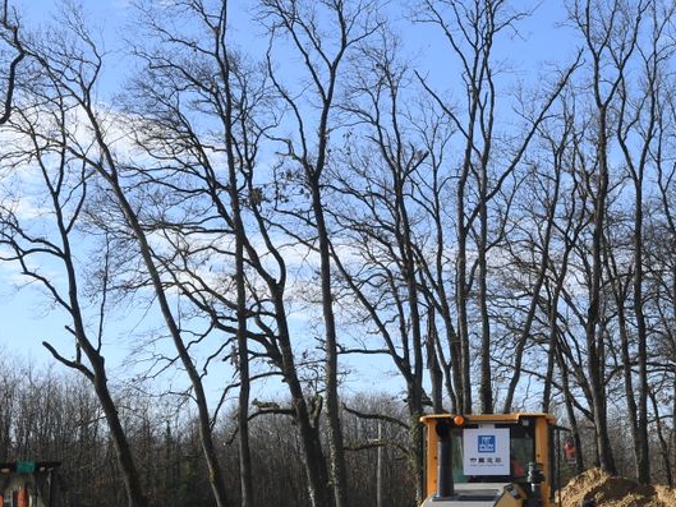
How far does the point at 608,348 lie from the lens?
39.3 metres

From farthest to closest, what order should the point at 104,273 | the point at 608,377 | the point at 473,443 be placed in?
the point at 608,377
the point at 104,273
the point at 473,443

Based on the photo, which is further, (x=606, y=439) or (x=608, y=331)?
(x=608, y=331)

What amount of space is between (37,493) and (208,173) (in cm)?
1120

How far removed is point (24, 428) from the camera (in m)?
47.9

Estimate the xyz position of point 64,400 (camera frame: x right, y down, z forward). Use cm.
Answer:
(-1041, 566, 5019)

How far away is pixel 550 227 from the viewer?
35.0 metres

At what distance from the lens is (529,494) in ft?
42.5

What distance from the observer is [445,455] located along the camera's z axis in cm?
1306

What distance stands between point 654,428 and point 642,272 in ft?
32.2

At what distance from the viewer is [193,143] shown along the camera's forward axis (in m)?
29.8

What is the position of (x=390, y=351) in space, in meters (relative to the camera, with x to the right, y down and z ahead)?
(1.37, 2.57, 33.43)

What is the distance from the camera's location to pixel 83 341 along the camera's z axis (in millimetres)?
30440

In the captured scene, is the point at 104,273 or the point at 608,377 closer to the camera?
the point at 104,273

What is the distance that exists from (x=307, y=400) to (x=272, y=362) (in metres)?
3.05

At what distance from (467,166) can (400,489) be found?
24725mm

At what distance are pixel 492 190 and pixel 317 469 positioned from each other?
855cm

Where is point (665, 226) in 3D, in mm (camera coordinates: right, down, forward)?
(9684, -811, 37468)

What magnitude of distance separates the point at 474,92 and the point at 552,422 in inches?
800

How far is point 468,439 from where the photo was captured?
1307 centimetres

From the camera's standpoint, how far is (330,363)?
29.7 metres

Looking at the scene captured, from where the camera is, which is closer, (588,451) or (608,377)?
(608,377)

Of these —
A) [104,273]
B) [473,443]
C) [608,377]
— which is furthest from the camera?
[608,377]
